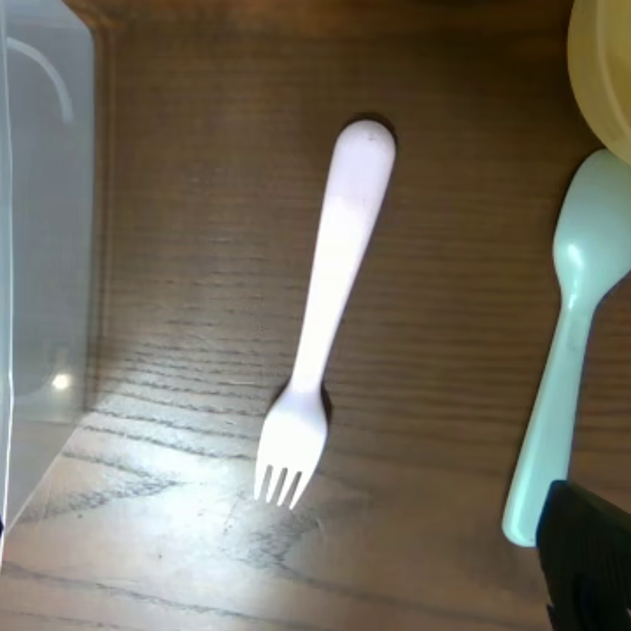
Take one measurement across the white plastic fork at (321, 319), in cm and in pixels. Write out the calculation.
Physical span ~ 15.7 cm
Edges: (276, 502), (372, 121)
Span in the image = sqrt((372 - 276)**2 + (502 - 121)**2) = 393 px
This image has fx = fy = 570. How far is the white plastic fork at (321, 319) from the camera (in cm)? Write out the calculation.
Depth = focal length * physical span / span in the image = 570 * 15.7 / 393 = 22.8 cm
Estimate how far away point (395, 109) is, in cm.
20.5
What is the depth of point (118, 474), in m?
0.245
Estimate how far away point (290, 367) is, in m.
0.229
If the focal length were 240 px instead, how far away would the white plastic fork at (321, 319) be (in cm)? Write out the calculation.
Depth = focal length * physical span / span in the image = 240 * 15.7 / 393 = 9.6 cm
